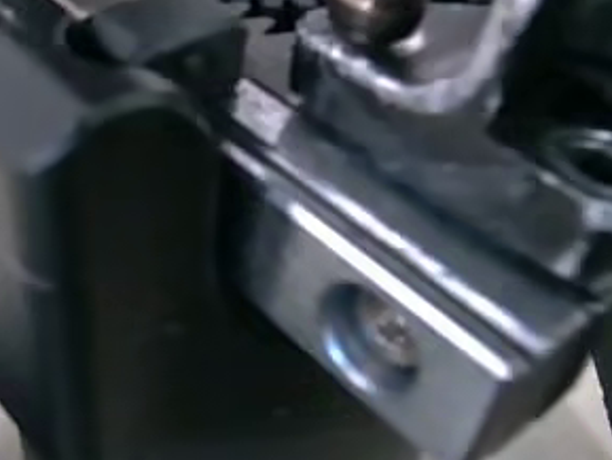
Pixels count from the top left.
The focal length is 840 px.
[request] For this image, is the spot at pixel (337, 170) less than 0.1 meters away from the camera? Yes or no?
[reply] yes
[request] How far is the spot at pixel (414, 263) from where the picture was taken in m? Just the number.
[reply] 0.049
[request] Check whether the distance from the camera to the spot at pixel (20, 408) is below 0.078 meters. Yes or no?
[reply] yes
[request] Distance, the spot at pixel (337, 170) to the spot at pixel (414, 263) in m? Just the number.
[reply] 0.008
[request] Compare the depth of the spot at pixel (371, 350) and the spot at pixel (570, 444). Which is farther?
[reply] spot at pixel (570, 444)
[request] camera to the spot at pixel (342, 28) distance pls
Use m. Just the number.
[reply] 0.053
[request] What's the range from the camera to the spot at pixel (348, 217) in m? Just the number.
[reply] 0.050
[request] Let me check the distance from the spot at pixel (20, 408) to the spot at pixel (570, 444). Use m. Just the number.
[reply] 0.073
